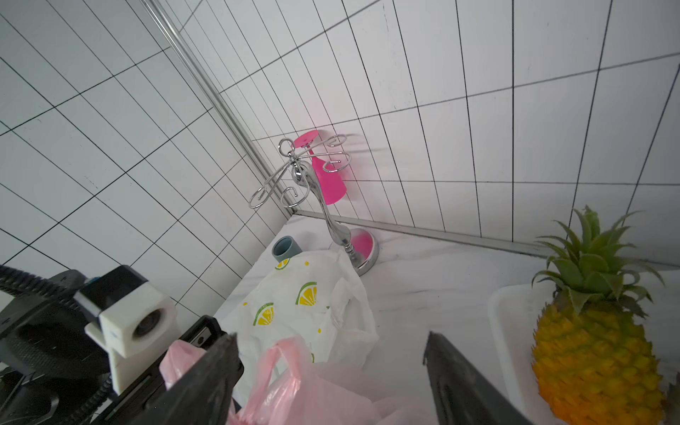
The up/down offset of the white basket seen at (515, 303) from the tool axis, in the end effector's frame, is 17 cm down.
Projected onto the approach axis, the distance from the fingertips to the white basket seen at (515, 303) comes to 18 cm.
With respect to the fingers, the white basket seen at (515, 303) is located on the right.
